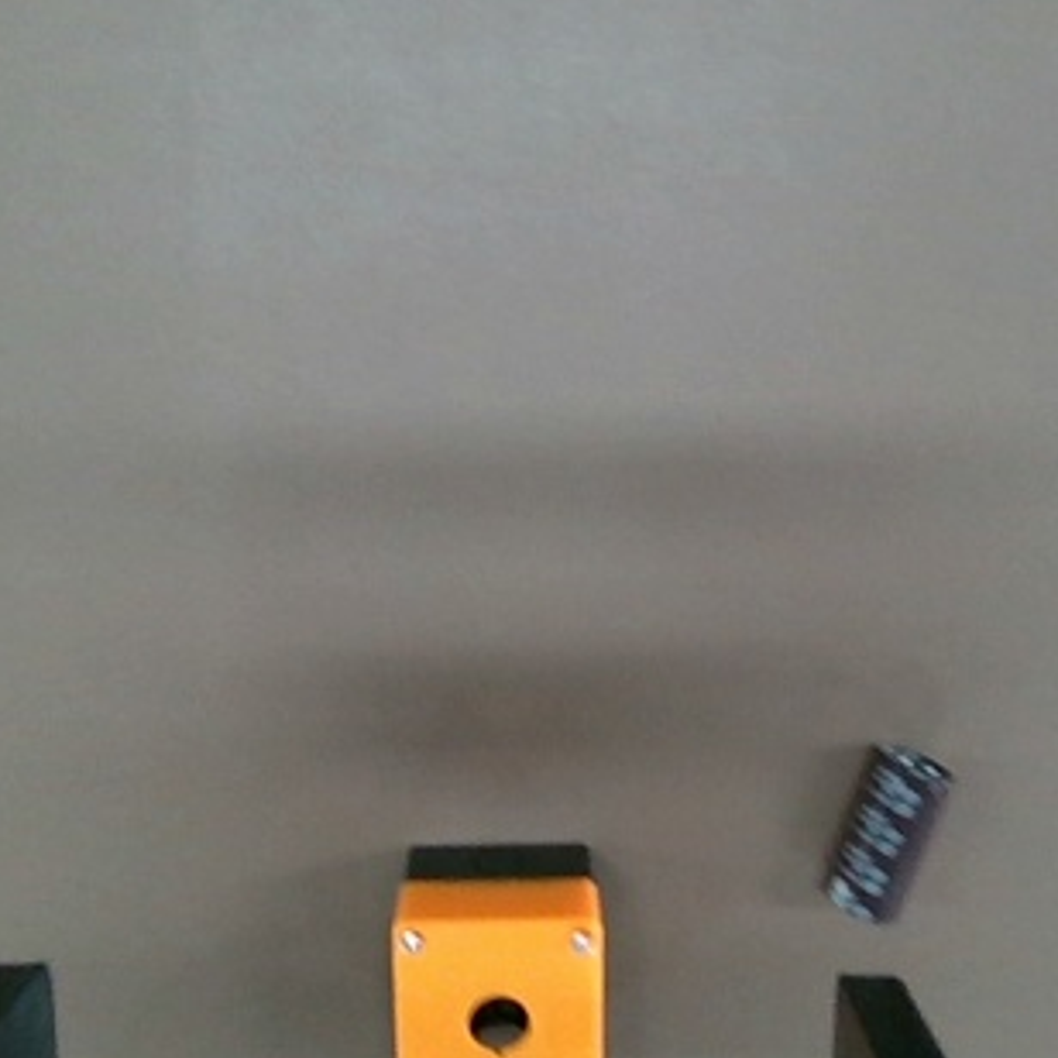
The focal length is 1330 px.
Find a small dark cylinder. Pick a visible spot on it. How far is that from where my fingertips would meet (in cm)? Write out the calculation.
Where the fingertips would meet: pixel (457, 1008), depth ≈ 16.4 cm
Small dark cylinder: pixel (898, 802), depth ≈ 49.5 cm
Ahead = object depth − fingertip depth = 49.5 − 16.4 = 33.1 cm
Right of the fingertips ≈ 14.3 cm
Down from the fingertips ≈ 4.4 cm
Distance = √(ahead² + right² + down²) = √(33.1² + 14.3² + 4.4²) = 36.3 cm
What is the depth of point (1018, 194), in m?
0.469
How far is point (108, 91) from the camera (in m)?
0.454
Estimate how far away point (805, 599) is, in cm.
49.9
